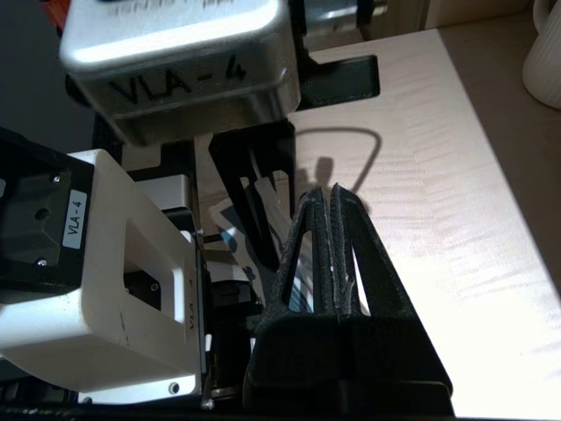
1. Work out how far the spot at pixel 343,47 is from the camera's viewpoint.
46.9cm.
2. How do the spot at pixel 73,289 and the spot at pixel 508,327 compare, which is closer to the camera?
The spot at pixel 73,289.
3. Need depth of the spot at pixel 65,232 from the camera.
23.5cm.
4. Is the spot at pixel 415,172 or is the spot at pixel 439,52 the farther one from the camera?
The spot at pixel 439,52.
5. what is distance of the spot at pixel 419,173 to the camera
37.2cm.
